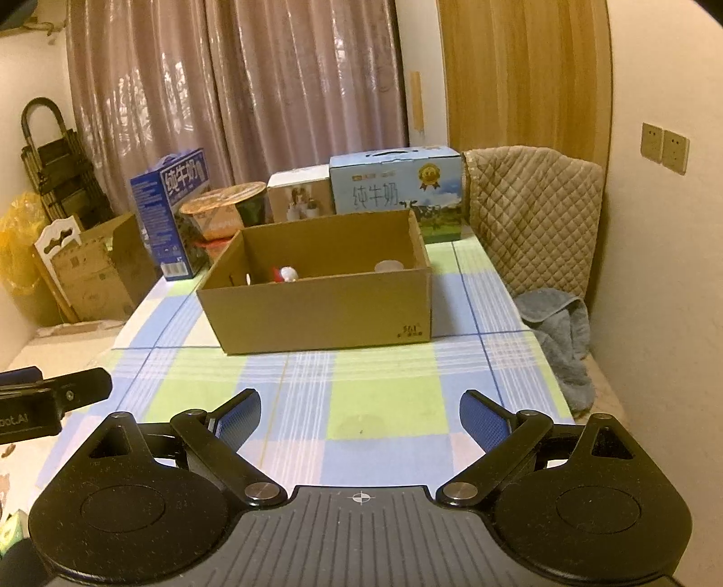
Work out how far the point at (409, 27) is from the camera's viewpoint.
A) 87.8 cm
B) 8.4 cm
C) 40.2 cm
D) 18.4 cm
A) 87.8 cm
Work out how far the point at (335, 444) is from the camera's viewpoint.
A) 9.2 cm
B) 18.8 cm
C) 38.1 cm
C) 38.1 cm
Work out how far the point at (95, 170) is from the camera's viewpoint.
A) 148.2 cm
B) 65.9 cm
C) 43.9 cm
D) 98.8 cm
A) 148.2 cm
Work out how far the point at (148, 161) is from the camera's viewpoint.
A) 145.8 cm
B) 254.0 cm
A) 145.8 cm
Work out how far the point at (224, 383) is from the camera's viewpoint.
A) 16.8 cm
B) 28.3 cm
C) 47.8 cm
C) 47.8 cm
